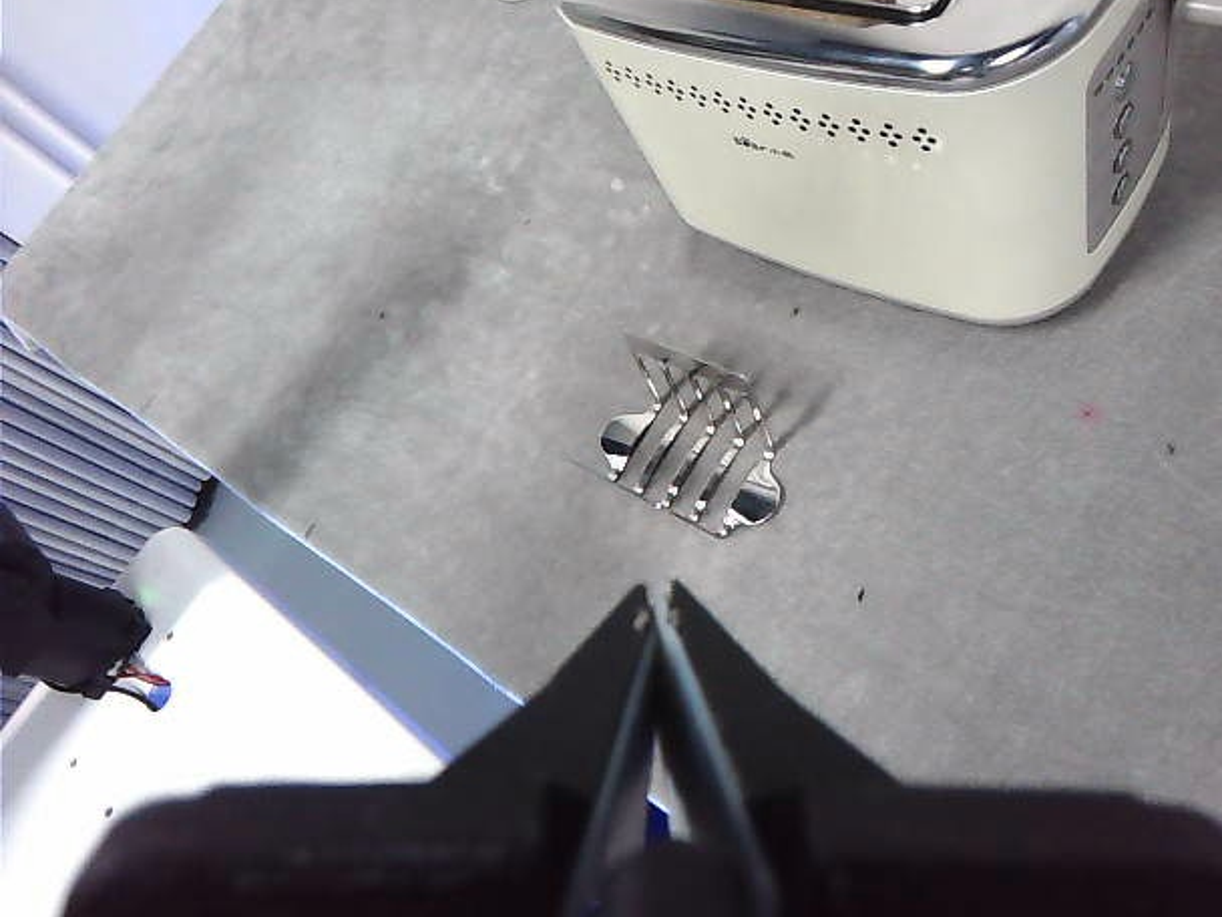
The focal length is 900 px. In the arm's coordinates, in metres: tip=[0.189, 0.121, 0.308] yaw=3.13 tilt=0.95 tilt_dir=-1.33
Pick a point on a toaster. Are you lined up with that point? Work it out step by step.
Toaster: at (945, 143)
Going straight down, the gripper lands at: (902, 870)
Offset right in the picture ≈ 0.061 m
Offset up in the picture ≈ 0.228 m
Picture right, in the arm's axes = (cos(yaw), sin(yaw)) = (cos(3.13), sin(3.13)) = (-1.000, 0.012)
Picture up, in the arm's axes = (-sin(yaw), cos(yaw)) = (-0.012, -1.000)
Move = offset right × picture right + offset up × picture up = 0.061 × (-1.000, 0.012) + 0.228 × (-0.012, -1.000) = (-0.064, -0.227) m
Target = tip + move = (0.189, 0.121) + (-0.064, -0.227) = (0.125, -0.106) m
Distance to move = √((-0.064)² + (-0.227)²) = 0.236 m
Lined up (within 0.02 m)? 0.236 ≥ 0.02, so no
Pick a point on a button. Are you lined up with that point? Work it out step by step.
Button: at (1128, 71)
Going straight down, the gripper lands at: (902, 870)
Offset right in the picture ≈ 0.130 m
Offset up in the picture ≈ 0.254 m
Picture right, in the arm's axes = (cos(yaw), sin(yaw)) = (cos(3.13), sin(3.13)) = (-1.000, 0.012)
Picture up, in the arm's axes = (-sin(yaw), cos(yaw)) = (-0.012, -1.000)
Move = offset right × picture right + offset up × picture up = 0.130 × (-1.000, 0.012) + 0.254 × (-0.012, -1.000) = (-0.133, -0.252) m
Target = tip + move = (0.189, 0.121) + (-0.133, -0.252) = (0.056, -0.131) m
Distance to move = √((-0.133)² + (-0.252)²) = 0.285 m
Lined up (within 0.02 m)? 0.285 ≥ 0.02, so no
